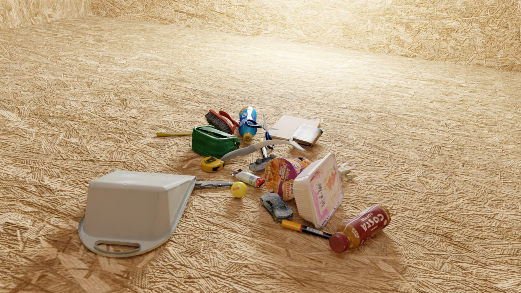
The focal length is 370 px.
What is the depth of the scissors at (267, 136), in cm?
124.0
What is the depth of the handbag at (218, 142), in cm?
115.4
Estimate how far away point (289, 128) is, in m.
1.352
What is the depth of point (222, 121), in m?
1.232
